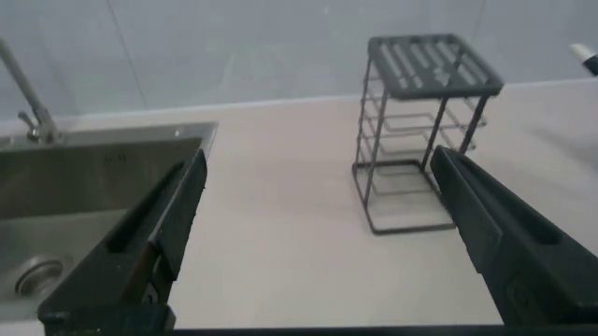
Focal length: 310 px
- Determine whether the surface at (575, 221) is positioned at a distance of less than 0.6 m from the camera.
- yes
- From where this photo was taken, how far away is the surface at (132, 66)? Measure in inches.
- approximately 27.4 in
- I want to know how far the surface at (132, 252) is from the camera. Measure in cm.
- approximately 7.8 cm
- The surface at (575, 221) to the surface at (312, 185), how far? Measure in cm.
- approximately 38.1 cm
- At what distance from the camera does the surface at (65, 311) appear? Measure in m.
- approximately 0.063 m
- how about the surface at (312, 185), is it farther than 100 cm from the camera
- no
